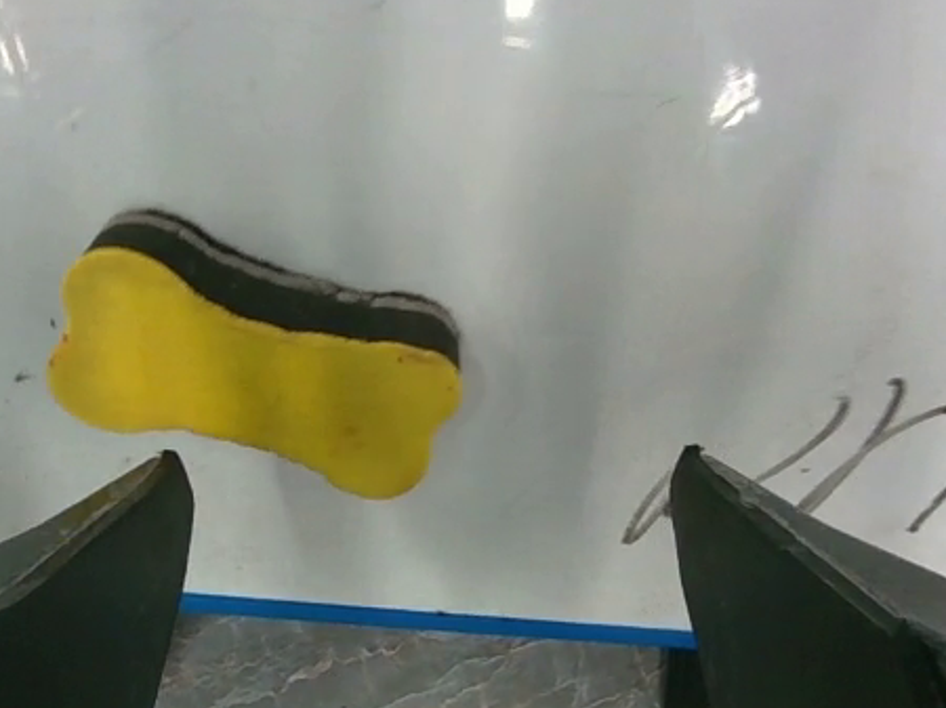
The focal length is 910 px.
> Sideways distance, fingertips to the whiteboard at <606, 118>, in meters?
0.030 m to the right
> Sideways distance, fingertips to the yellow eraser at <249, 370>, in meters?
0.034 m to the left
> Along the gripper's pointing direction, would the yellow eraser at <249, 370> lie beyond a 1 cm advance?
Yep
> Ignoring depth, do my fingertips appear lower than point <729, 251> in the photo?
Yep
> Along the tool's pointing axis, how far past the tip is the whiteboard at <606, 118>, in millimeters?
51 mm
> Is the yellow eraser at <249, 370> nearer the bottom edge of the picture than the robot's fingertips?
Nope
